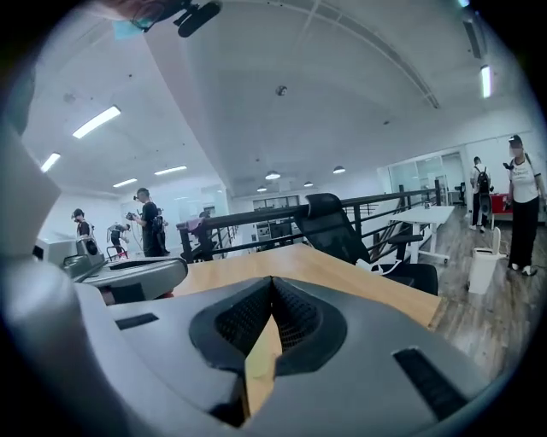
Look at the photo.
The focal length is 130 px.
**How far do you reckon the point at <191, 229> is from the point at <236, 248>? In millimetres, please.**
350mm.

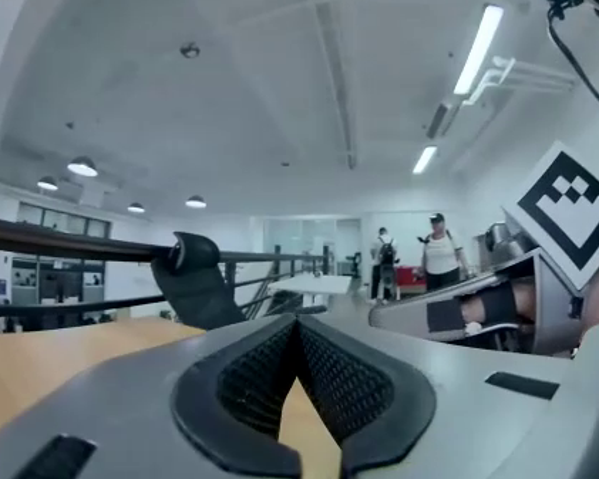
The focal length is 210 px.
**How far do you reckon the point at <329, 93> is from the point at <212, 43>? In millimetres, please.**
1813mm.

